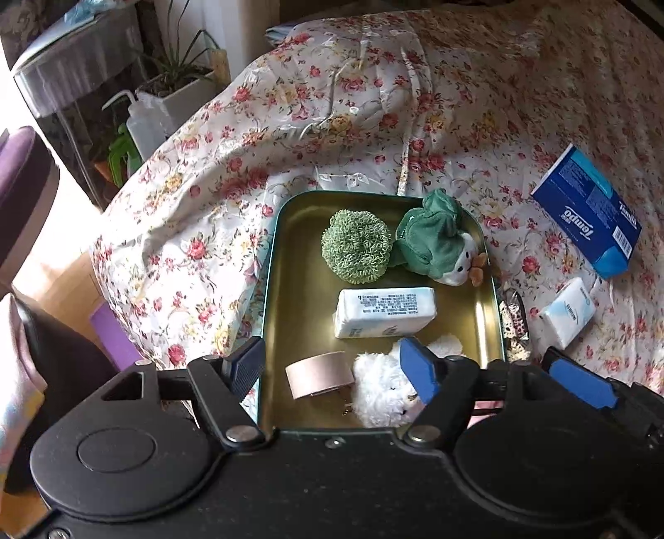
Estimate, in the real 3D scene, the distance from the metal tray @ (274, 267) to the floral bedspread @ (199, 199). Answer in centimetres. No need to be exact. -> That's roughly 12 cm.
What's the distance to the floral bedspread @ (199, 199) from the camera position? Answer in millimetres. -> It's roughly 298 mm from the lens.
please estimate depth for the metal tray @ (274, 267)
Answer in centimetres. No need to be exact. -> Looks like 27 cm.
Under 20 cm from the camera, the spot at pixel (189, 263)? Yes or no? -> no
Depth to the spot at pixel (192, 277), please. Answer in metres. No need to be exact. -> 0.27 m or so.
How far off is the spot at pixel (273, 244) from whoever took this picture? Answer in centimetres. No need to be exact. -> It's about 26 cm away.
